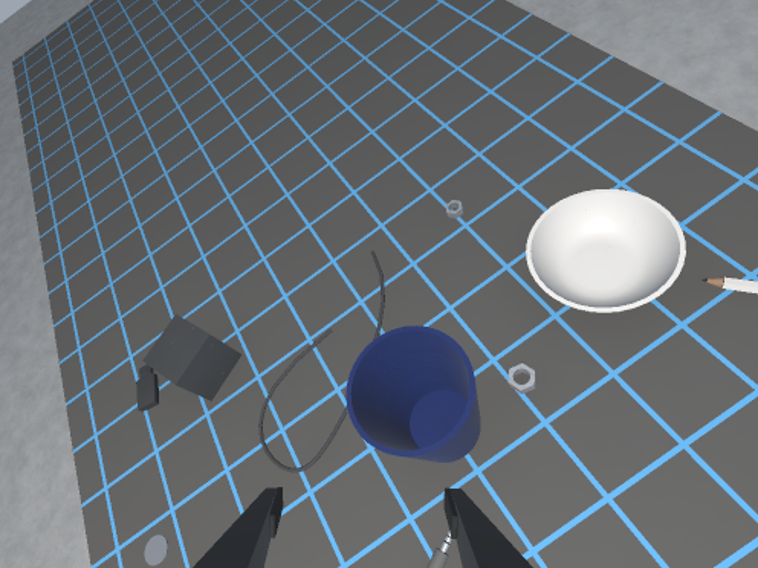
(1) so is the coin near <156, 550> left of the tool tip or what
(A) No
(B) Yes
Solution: (B) Yes
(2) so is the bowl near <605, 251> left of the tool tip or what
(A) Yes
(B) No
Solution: (B) No
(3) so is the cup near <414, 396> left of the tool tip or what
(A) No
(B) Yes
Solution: (A) No
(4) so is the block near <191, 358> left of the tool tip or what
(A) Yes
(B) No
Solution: (A) Yes
